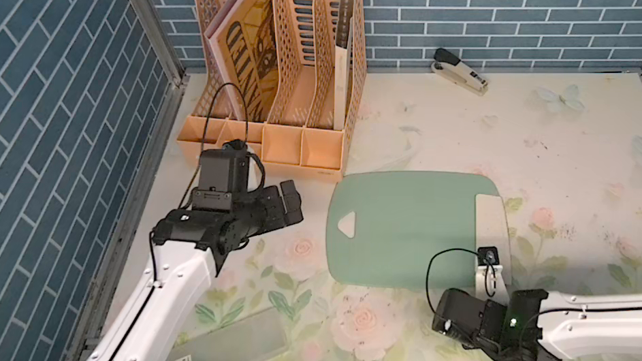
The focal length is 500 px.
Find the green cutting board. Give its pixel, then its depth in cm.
(415, 230), 94.9 cm
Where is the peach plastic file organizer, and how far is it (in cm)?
(320, 77), 107.1 cm
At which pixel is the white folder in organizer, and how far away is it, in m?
(342, 59), 0.861 m
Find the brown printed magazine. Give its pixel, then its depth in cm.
(241, 39), 95.2 cm
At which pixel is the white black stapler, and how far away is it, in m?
(444, 63), 1.209 m
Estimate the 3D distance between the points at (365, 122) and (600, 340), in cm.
70.6
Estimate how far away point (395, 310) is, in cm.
87.9
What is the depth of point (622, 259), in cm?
93.3
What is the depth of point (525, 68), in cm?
128.4
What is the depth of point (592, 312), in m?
0.543
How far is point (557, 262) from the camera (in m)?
0.931
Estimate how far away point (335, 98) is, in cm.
94.1
